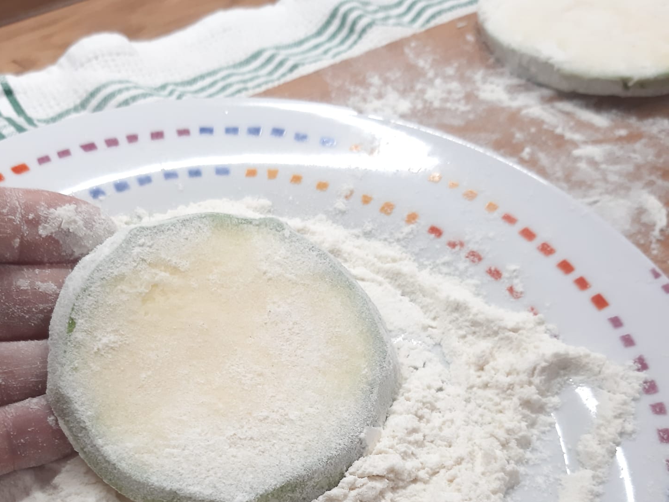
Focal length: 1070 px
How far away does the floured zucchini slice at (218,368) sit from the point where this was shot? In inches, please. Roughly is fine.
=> 11 inches, roughly.
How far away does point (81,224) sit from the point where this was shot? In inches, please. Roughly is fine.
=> 11 inches, roughly.
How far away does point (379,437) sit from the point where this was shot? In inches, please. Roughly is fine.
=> 11 inches, roughly.
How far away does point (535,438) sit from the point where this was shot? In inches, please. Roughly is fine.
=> 11 inches, roughly.
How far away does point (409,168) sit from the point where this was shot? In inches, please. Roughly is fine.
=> 13 inches, roughly.
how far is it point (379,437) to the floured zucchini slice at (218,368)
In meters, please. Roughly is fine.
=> It's about 0.04 meters.
